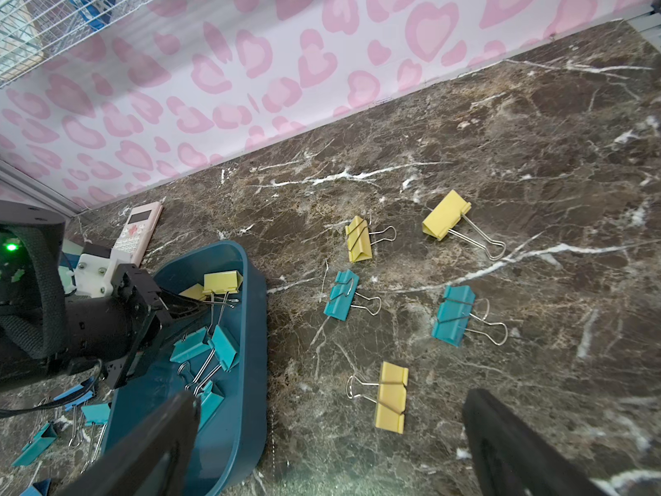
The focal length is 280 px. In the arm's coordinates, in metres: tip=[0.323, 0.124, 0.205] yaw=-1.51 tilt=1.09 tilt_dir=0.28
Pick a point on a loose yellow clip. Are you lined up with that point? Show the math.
Loose yellow clip: at (392, 397)
Going straight down, the gripper lands at: (410, 433)
Offset right in the picture ≈ -0.009 m
Offset up in the picture ≈ 0.026 m
Picture right, in the arm's axes = (cos(yaw), sin(yaw)) = (cos(-1.51), sin(-1.51)) = (0.061, -0.998)
Picture up, in the arm's axes = (-sin(yaw), cos(yaw)) = (0.998, 0.061)
Move = offset right × picture right + offset up × picture up = -0.009 × (0.061, -0.998) + 0.026 × (0.998, 0.061) = (0.025, 0.011) m
New position = tip + move = (0.323, 0.124) + (0.025, 0.011) = (0.348, 0.135) m
Length of the move = √(0.025² + 0.011²) = 0.027 m
Lined up (within 0.02 m)? 0.027 ≥ 0.02, so no
